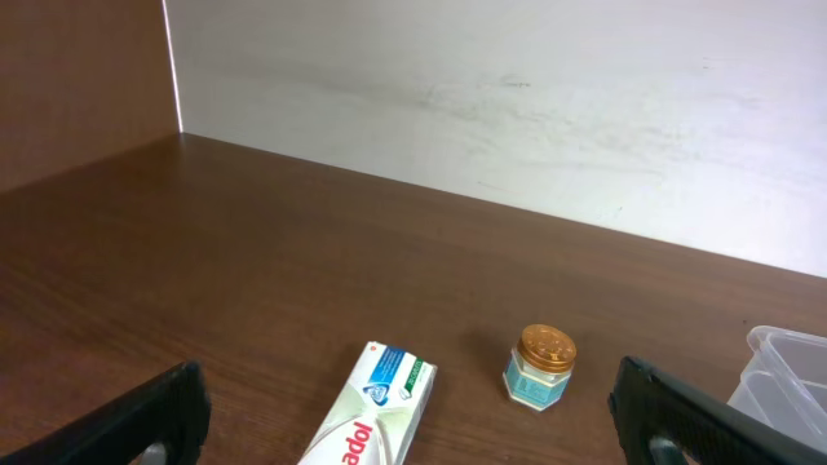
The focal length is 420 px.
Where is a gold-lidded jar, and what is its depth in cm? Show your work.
Pixel: (544, 353)
Edges: (524, 403), (555, 328)
Apparent span = sqrt((555 - 524)^2 + (403 - 328)^2) = 81 px
Physical span ≈ 5.9 cm
Distance from the camera = focal length * physical span / apparent span = 420 * 5.9 / 81 = 30.6 cm
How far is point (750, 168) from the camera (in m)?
0.530
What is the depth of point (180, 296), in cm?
35.5
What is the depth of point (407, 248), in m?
0.478
